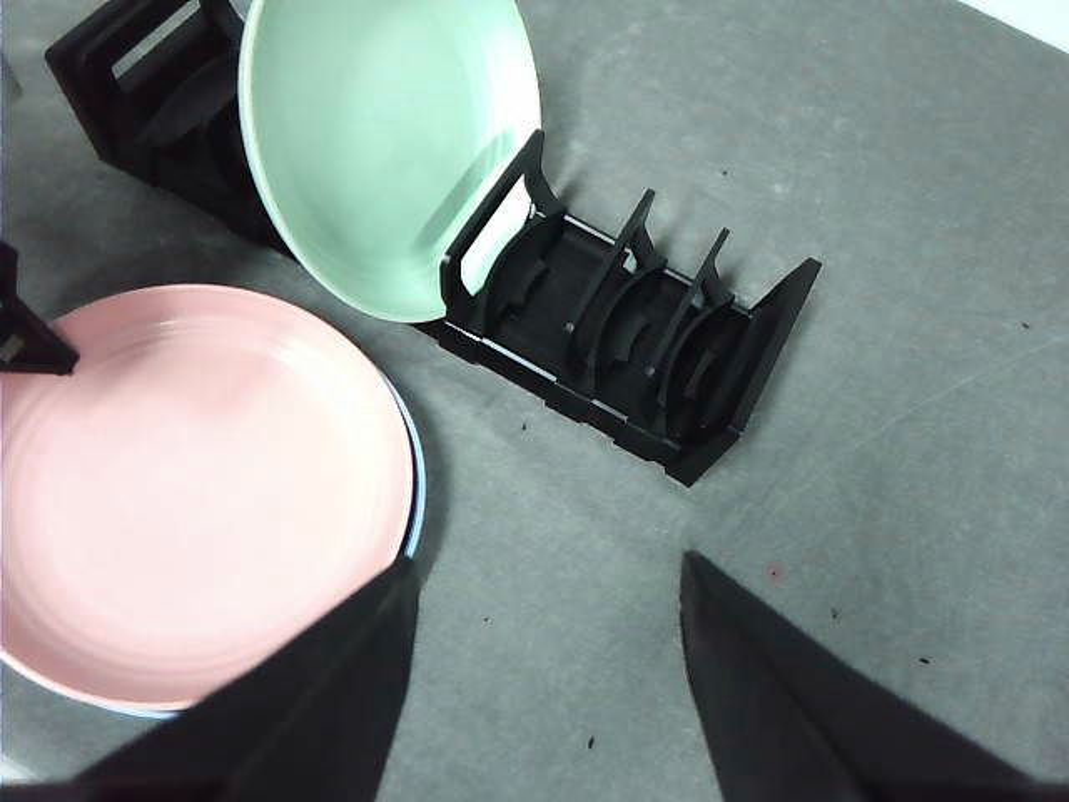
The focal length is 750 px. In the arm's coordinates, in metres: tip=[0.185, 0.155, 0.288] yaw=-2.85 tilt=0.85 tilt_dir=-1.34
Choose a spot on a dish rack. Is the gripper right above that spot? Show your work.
Dish rack: at (652, 380)
Going straight down, the gripper lands at: (503, 721)
Gap right in the image ≈ 0.067 m
Gap up in the image ≈ 0.152 m
Image right, in the arm's axes = (cos(yaw), sin(yaw)) = (cos(-2.85), sin(-2.85)) = (-0.958, -0.287)
Image up, in the arm's axes = (-sin(yaw), cos(yaw)) = (0.287, -0.958)
Move = gap right · image right + gap up · image up = 0.067 · (-0.958, -0.287) + 0.152 · (0.287, -0.958) = (-0.021, -0.165) m
New position = tip + move = (0.185, 0.155) + (-0.021, -0.165) = (0.164, -0.010) m
Length of the move = √((-0.021)² + (-0.165)²) = 0.166 m
Lined up (within 0.02 m)? 0.166 ≥ 0.02, so no
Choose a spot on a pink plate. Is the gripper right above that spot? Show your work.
Pink plate: at (209, 483)
Going straight down, the gripper lands at: (503, 721)
Gap right in the image ≈ -0.153 m
Gap up in the image ≈ 0.106 m
Image right, in the arm's axes = (cos(yaw), sin(yaw)) = (cos(-2.85), sin(-2.85)) = (-0.958, -0.287)
Image up, in the arm's axes = (-sin(yaw), cos(yaw)) = (0.287, -0.958)
Move = gap right · image right + gap up · image up = -0.153 · (-0.958, -0.287) + 0.106 · (0.287, -0.958) = (0.177, -0.058) m
New position = tip + move = (0.185, 0.155) + (0.177, -0.058) = (0.362, 0.097) m
Length of the move = √(0.177² + (-0.058)²) = 0.186 m
Lined up (within 0.02 m)? 0.186 ≥ 0.02, so no
